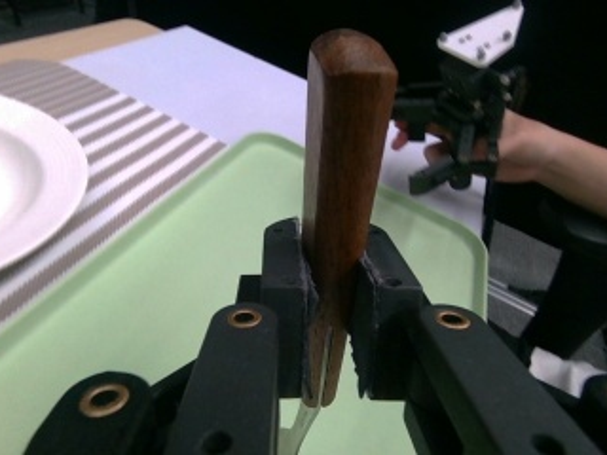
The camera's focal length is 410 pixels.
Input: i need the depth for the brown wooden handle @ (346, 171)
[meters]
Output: 0.074 m
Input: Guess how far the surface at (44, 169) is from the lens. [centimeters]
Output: 28.1 cm
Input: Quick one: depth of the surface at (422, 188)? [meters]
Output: 0.341 m
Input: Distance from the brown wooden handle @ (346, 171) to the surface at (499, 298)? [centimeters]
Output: 150.9 cm
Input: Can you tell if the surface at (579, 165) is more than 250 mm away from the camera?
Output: yes
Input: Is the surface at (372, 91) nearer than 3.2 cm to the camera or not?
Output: no
